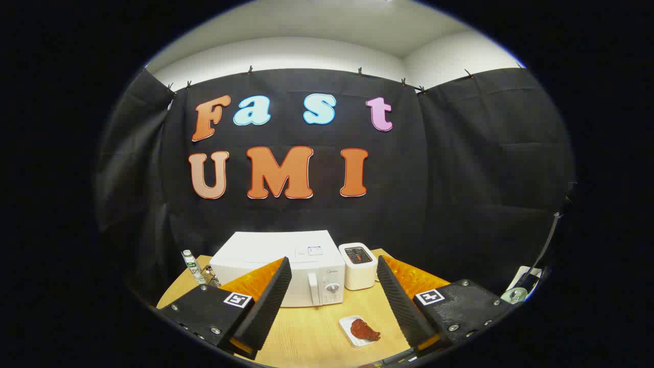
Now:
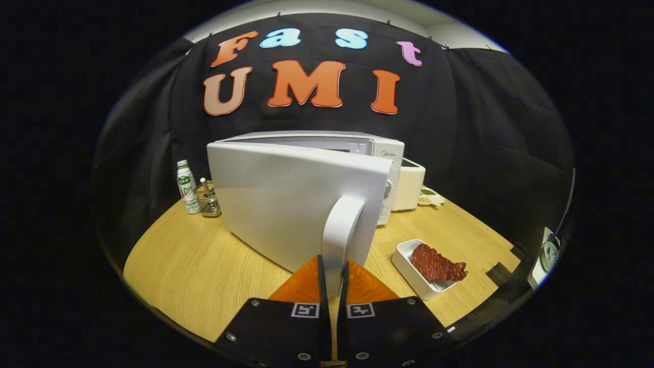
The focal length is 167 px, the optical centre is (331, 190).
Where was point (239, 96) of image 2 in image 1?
[222, 184]
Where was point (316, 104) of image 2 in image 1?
[289, 196]
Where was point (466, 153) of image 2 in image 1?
[439, 214]
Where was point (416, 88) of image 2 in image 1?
[386, 156]
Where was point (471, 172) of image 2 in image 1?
[446, 232]
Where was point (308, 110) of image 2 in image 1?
[284, 201]
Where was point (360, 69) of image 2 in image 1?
[328, 151]
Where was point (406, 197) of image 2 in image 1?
[363, 284]
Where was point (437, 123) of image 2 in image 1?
[409, 192]
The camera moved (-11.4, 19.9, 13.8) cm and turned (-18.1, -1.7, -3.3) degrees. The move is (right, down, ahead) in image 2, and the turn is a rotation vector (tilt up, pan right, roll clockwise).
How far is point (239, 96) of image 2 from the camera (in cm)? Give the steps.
Same point in image 1: (222, 184)
Lens distortion: too large to triangulate
Depth ≈ 57.8 cm
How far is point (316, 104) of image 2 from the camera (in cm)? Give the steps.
Same point in image 1: (289, 196)
Lens distortion: too large to triangulate
Depth ≈ 66.0 cm
